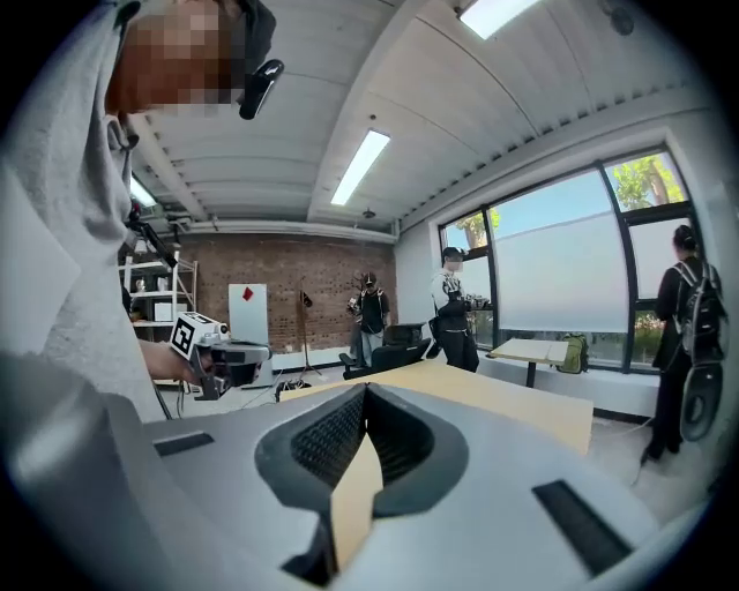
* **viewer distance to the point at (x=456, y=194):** 7.7 feet.
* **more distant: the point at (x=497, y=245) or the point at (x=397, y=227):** The point at (x=397, y=227).
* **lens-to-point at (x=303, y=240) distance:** 10.6 feet.
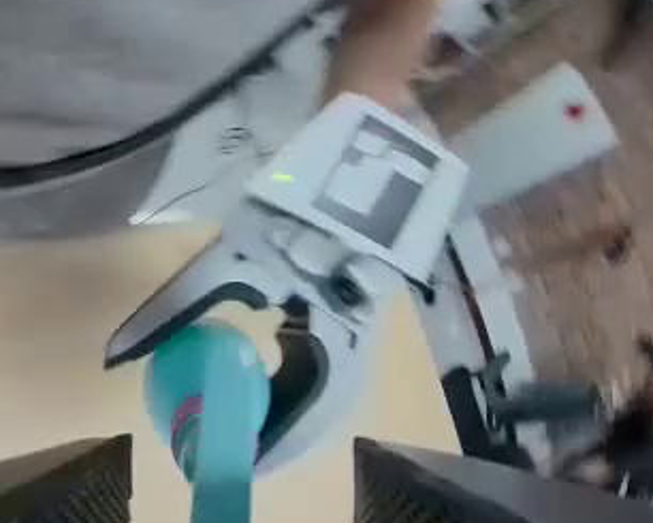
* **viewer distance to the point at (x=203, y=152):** 5.6 feet.
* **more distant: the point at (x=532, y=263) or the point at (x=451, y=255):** The point at (x=451, y=255).
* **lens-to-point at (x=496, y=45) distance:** 8.4 feet.
